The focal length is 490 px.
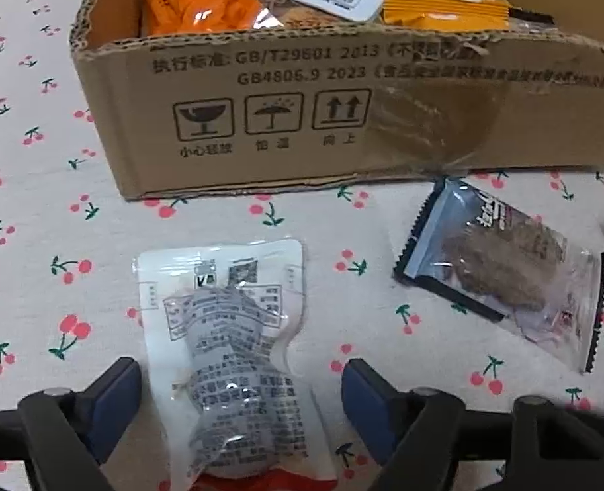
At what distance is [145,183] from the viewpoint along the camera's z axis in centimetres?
18.4

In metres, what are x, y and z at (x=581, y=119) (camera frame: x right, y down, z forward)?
(0.127, -0.056, 0.191)

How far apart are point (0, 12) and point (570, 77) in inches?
13.56

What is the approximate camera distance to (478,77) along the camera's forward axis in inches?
6.42

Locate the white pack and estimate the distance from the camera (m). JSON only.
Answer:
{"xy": [231, 357], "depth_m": 0.149}

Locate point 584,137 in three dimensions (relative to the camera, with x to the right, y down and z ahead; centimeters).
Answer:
(13.5, -5.0, 20.2)

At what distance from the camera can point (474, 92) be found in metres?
0.169

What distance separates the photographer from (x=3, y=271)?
0.170 metres

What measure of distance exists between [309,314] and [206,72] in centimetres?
9.0

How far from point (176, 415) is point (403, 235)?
11.1 cm

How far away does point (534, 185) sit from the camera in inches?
8.66

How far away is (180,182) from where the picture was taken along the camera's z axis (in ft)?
0.617

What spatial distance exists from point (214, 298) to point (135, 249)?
0.134ft

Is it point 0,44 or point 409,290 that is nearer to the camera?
point 409,290

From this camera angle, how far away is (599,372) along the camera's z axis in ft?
0.565

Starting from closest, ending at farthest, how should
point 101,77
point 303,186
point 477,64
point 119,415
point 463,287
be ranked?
1. point 119,415
2. point 101,77
3. point 477,64
4. point 463,287
5. point 303,186

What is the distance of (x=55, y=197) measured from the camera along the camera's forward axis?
19.1 cm

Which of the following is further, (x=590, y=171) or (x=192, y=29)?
(x=590, y=171)
